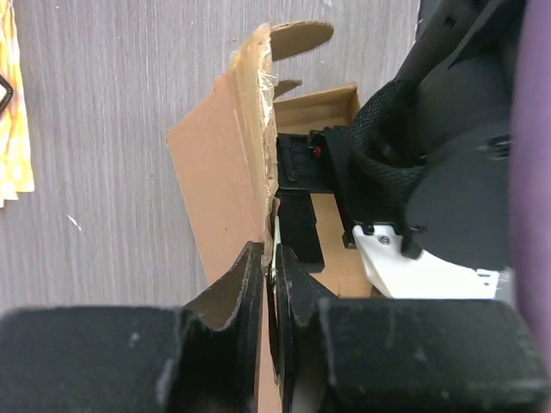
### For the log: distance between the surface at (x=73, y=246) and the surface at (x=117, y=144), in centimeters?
About 13.8 centimeters.

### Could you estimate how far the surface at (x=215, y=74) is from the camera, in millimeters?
About 361 millimeters.

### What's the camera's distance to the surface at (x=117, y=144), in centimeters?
About 38.1 centimeters.

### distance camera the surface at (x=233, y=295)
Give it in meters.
About 0.087 meters.

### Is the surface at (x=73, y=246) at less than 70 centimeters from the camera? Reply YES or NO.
YES.

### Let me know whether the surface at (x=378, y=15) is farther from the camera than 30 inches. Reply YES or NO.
NO.

